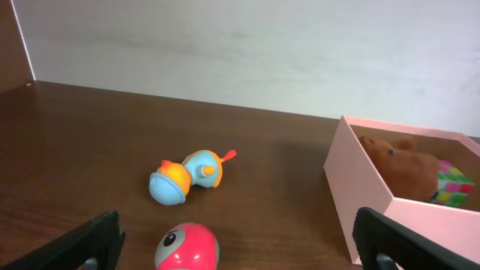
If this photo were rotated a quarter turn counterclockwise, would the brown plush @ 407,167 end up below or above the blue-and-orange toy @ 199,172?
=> above
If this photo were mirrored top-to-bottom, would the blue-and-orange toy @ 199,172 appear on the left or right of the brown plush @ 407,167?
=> left
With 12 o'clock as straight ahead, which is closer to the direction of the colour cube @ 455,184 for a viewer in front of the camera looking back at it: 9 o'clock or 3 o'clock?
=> 9 o'clock
